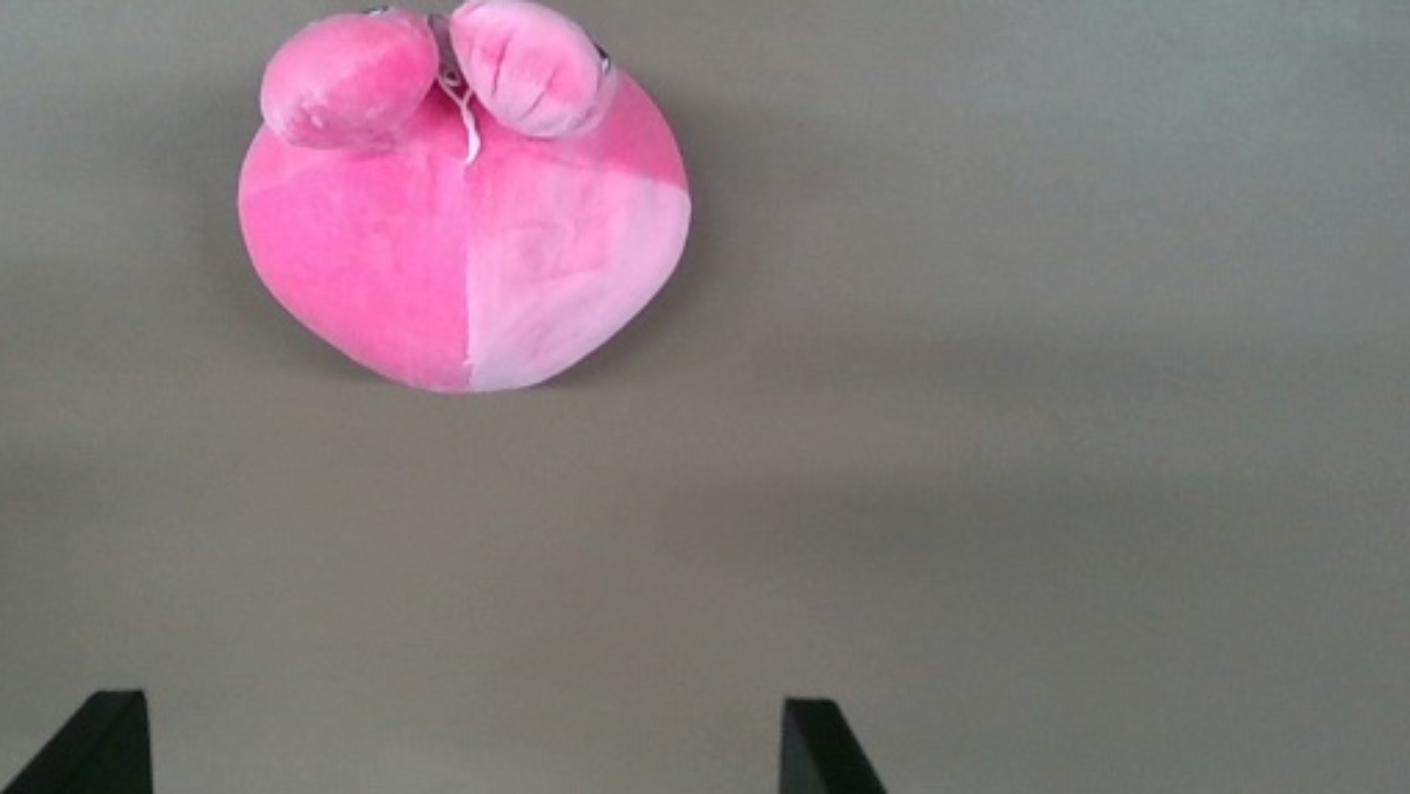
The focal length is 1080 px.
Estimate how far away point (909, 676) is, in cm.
57.5
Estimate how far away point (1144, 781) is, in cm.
58.9
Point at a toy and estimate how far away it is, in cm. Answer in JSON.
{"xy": [464, 190], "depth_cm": 36.7}
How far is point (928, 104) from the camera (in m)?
0.507
